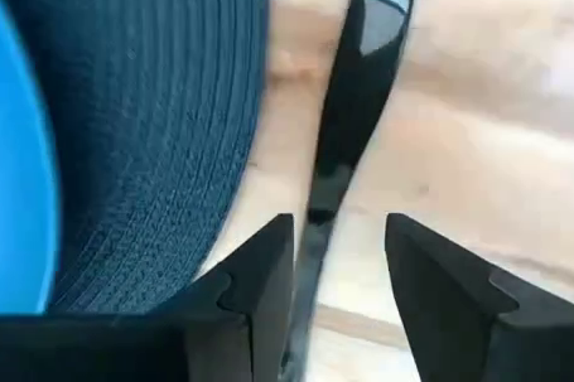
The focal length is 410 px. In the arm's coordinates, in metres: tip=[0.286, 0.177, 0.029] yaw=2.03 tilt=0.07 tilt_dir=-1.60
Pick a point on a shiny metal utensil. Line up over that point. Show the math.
Shiny metal utensil: pixel (360, 78)
Going straight down, the gripper lands at: (336, 176)
Gap right in the picture ≈ 0.007 m
Gap up in the picture ≈ 0.034 m
Picture right, in the arm's axes = (cos(yaw), sin(yaw)) = (cos(2.03), sin(2.03)) = (-0.443, 0.896)
Picture up, in the arm's axes = (-sin(yaw), cos(yaw)) = (-0.896, -0.443)
Move = gap right × picture right + gap up × picture up = 0.007 × (-0.443, 0.896) + 0.034 × (-0.896, -0.443) = (-0.034, -0.009) m
Target = tip + move = (0.286, 0.177) + (-0.034, -0.009) = (0.252, 0.168) m
Length of the move = √((-0.034)² + (-0.009)²) = 0.035 m
Lined up to begin with (within 0.02 m)? 0.035 ≥ 0.02, so no
